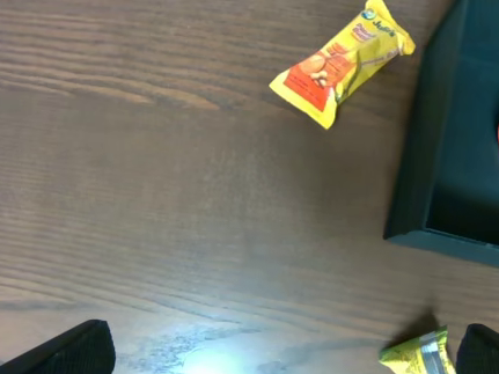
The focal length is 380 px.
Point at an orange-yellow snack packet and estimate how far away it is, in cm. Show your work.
Position in the image: (340, 67)
Edges: (297, 107), (394, 19)
Apparent size = √((394 - 297)² + (107 - 19)²) = 131 px
Real size ≈ 11.0 cm
Distance = focal length · real size / apparent size = 380 · 11.0 / 131 = 31.9 cm
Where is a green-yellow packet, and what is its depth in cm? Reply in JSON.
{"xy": [425, 369], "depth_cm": 26.5}
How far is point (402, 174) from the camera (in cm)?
31.1
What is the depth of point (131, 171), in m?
0.327
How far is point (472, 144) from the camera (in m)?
0.323
